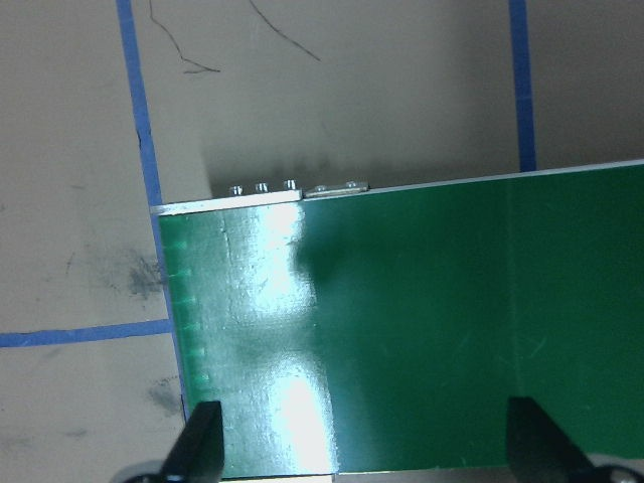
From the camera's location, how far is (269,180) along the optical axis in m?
0.303

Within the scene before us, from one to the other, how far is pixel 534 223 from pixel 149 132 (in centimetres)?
24.0

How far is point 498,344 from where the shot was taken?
0.782ft

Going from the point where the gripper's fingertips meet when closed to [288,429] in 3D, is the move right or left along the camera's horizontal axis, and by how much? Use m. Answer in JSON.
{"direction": "left", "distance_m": 0.033}

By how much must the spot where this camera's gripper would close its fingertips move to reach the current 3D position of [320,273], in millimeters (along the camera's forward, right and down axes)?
(81, -15, -42)

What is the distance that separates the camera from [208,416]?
0.438 ft

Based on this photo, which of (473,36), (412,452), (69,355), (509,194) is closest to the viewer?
(509,194)

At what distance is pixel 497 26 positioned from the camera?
0.911 ft

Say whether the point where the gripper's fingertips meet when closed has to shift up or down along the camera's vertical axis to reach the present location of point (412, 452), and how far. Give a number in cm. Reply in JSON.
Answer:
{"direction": "down", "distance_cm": 5.4}

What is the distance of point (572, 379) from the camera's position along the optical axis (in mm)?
237

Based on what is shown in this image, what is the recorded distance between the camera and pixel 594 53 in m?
0.275

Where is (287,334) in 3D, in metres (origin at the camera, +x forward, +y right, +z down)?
(0.247, -0.021, 0.050)

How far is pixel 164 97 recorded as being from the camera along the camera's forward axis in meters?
0.301

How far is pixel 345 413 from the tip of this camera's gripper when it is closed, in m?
0.095

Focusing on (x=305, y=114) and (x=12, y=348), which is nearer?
(x=305, y=114)

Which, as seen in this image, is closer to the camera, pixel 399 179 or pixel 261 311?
pixel 261 311

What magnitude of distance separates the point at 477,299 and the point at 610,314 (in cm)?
6.6

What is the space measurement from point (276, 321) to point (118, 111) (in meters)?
0.178

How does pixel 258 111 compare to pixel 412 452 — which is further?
pixel 258 111

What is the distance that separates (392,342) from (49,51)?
0.936 ft

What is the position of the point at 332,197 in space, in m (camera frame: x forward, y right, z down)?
(0.235, 0.003, -0.022)

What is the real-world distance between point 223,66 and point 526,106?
7.45 inches

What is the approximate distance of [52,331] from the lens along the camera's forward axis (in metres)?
0.333

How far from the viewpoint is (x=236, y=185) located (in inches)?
12.02

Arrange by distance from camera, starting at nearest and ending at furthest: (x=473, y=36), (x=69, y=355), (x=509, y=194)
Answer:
(x=509, y=194), (x=473, y=36), (x=69, y=355)

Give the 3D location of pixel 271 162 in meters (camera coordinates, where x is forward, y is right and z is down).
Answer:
(0.301, -0.036, -0.051)

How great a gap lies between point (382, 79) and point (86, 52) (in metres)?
0.193
